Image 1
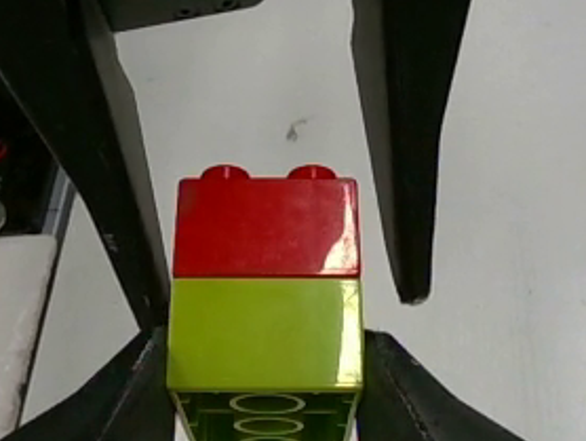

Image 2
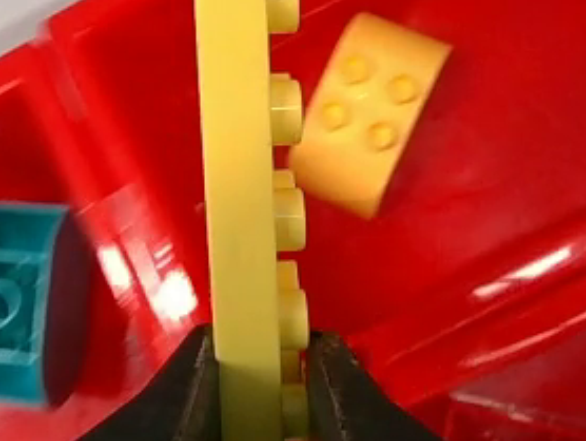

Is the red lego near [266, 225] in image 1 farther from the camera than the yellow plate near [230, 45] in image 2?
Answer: yes
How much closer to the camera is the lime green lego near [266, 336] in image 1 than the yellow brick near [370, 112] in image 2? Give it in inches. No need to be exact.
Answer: 5 inches
